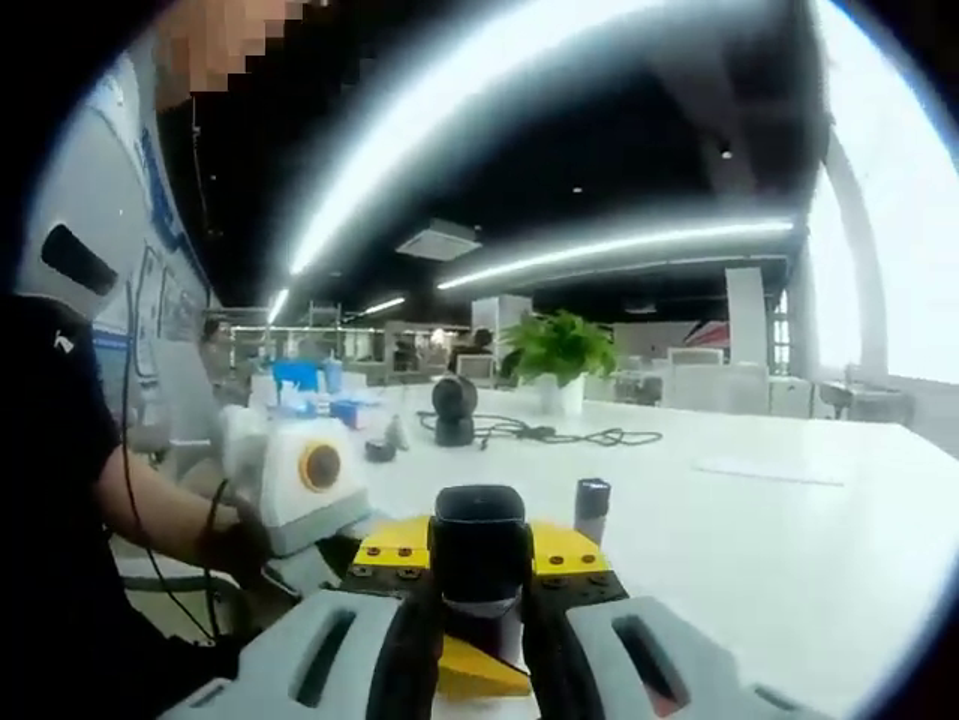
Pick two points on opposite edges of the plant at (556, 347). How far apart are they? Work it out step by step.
Physical size ≈ 26.3 cm
Endpoints: (520, 358), (607, 334)
Apparent size = √((607 − 520)² + (358 − 334)²) = 90 px
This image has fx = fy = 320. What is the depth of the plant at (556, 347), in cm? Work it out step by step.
Depth = focal length × physical size ÷ apparent size = 320 × 26.3 ÷ 90 = 93.5 cm
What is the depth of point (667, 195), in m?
2.451
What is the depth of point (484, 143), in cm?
202.3
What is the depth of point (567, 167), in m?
2.297
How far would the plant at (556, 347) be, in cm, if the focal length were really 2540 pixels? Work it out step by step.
Depth = focal length × physical size ÷ apparent size = 2540 × 26.3 ÷ 90 = 742.2 cm
